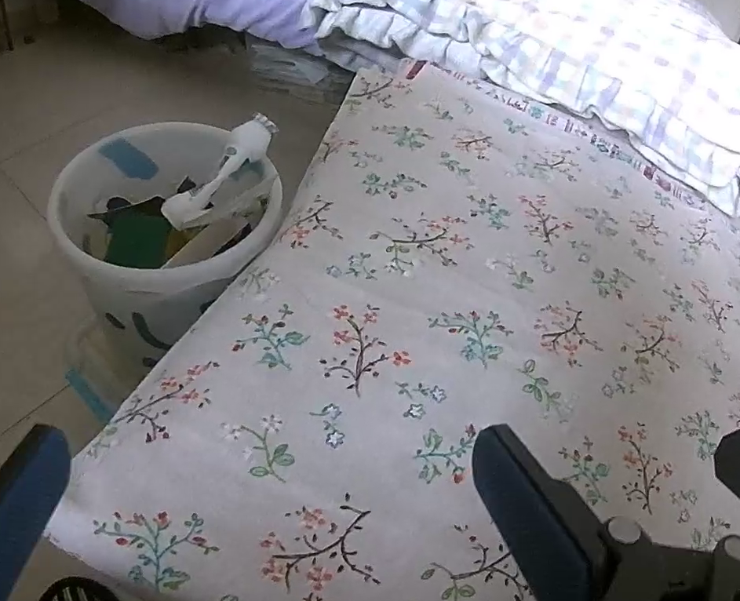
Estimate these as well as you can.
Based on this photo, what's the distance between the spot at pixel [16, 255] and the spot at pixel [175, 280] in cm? 55.0 centimeters
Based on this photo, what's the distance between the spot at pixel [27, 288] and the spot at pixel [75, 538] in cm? 57.9 centimeters
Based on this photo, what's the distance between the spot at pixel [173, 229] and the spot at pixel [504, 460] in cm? 32.5 centimeters
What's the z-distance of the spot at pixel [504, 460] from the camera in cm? 9.7 centimeters
